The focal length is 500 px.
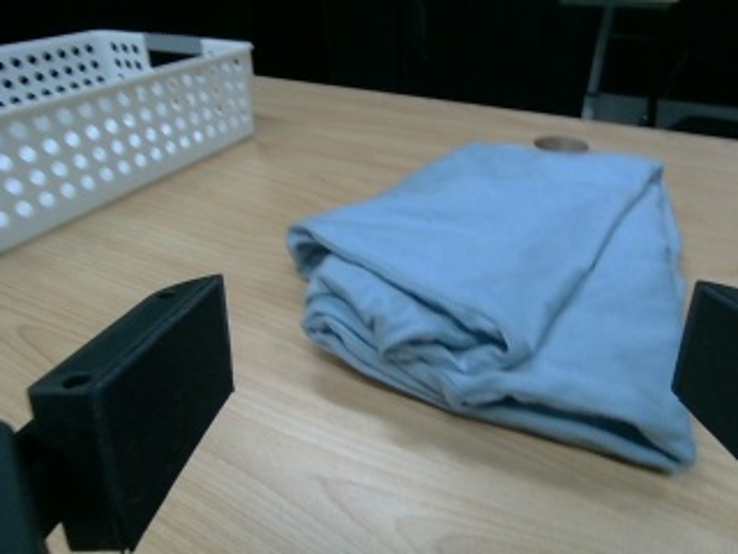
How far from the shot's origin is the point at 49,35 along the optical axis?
109.0 centimetres

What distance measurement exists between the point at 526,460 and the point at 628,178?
20.2cm

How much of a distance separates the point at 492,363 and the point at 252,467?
98mm

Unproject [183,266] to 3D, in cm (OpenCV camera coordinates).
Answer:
(-11.0, -0.6, 30.7)

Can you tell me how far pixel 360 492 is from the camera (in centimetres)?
17.8

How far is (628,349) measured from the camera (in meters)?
0.192

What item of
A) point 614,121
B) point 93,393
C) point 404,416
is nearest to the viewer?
point 93,393

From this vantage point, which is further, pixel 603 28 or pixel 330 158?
pixel 603 28

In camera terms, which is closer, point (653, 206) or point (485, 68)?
point (653, 206)

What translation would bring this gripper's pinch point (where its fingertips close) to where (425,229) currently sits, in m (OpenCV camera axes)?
(0.015, -0.032, 0.156)

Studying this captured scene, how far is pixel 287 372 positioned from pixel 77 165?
0.772ft

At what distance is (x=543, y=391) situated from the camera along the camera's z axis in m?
0.177

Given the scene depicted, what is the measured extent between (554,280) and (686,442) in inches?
3.25

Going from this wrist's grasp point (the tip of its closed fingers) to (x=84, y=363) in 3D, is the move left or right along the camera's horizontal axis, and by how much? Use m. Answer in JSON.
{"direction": "left", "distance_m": 0.052}

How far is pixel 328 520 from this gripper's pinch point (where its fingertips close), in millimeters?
100

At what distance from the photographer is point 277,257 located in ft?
1.019

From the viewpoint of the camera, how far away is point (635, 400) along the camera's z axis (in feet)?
0.558

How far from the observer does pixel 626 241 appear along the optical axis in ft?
0.806

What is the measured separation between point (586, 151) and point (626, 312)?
281 millimetres

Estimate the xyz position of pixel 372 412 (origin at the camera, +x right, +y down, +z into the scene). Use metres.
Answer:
(0.002, 0.056, 0.207)

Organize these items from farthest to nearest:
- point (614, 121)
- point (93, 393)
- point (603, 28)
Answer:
point (614, 121)
point (603, 28)
point (93, 393)

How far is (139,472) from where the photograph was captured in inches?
2.65

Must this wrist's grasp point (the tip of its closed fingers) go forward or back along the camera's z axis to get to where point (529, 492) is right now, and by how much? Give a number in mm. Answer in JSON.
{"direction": "forward", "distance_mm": 62}

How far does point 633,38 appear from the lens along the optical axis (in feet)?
5.222

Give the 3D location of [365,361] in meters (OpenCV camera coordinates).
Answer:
(-0.001, 0.035, 0.209)

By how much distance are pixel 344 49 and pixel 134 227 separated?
1380 millimetres
